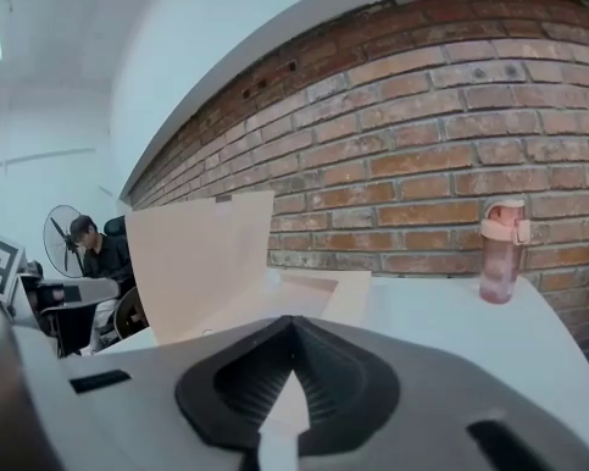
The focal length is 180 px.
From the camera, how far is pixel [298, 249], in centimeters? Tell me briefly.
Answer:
Approximately 58 cm.
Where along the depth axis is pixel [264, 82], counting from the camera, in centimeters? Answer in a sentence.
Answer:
It's 48 cm away.
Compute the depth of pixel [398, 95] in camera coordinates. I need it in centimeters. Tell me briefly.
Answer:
Somewhere near 31 cm.
